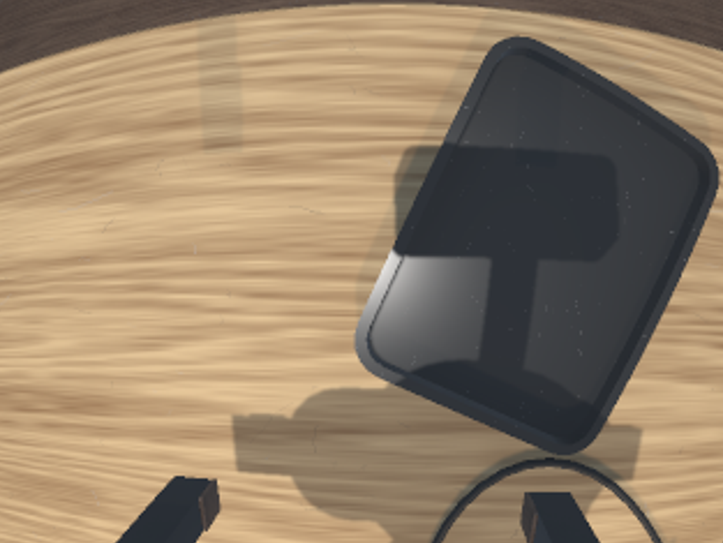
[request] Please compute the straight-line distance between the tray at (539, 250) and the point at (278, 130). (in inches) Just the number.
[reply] 4.9
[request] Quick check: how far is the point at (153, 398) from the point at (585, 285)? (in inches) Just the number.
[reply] 8.3
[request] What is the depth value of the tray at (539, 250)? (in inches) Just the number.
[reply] 8.2
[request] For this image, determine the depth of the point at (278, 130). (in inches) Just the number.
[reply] 8.6
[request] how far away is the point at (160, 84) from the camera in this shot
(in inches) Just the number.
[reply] 8.7
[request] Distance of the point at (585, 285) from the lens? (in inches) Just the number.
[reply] 8.2
